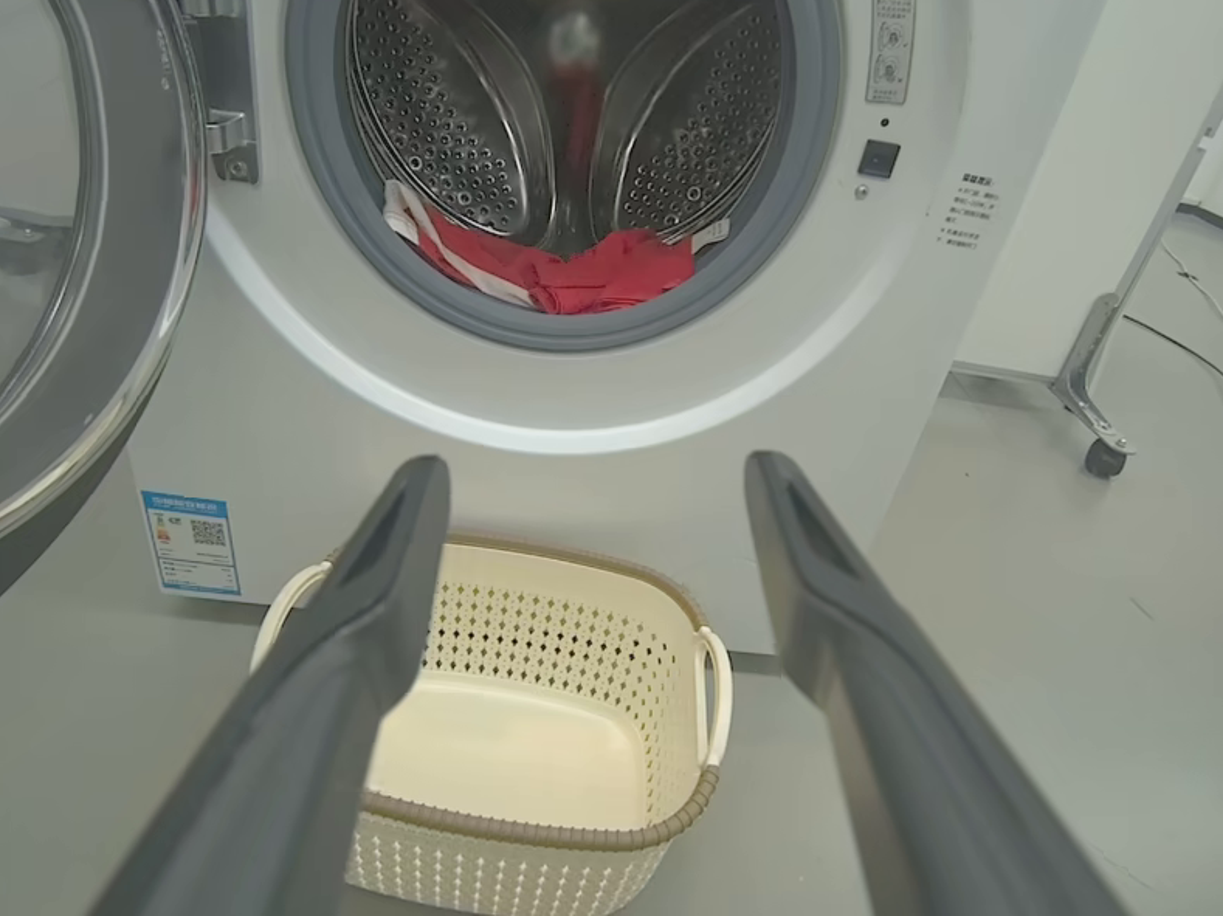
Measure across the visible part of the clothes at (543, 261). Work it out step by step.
Actual size ≈ 19.2 cm
Edge pixels: (398, 235), (677, 286)
Size in pixels = sqrt((677 - 398)^2 + (286 - 235)^2) = 284 px
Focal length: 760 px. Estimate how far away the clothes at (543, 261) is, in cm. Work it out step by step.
Distance = focal length * actual size / size in pixels = 760 * 19.2 / 284 = 51.4 cm
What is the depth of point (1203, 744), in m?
0.699
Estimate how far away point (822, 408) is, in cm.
54.0
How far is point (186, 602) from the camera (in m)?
0.649
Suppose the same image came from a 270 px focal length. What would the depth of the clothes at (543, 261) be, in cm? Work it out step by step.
Distance = focal length * actual size / size in pixels = 270 * 19.2 / 284 = 18.3 cm
